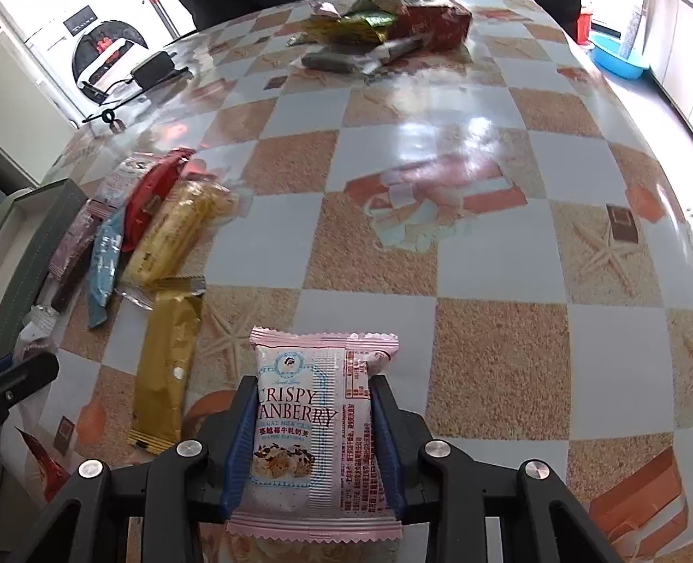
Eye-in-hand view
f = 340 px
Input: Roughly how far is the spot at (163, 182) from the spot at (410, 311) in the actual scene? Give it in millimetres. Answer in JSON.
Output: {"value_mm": 195}
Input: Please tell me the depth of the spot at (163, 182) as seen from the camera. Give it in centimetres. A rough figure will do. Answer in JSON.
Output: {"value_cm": 21}
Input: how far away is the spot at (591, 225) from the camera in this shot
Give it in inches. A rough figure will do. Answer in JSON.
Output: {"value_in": 6}
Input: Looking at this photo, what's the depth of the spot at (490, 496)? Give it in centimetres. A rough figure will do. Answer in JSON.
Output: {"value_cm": 6}
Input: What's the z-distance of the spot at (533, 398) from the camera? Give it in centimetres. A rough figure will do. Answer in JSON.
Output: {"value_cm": 12}
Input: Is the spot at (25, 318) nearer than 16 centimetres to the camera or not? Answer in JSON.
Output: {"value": false}
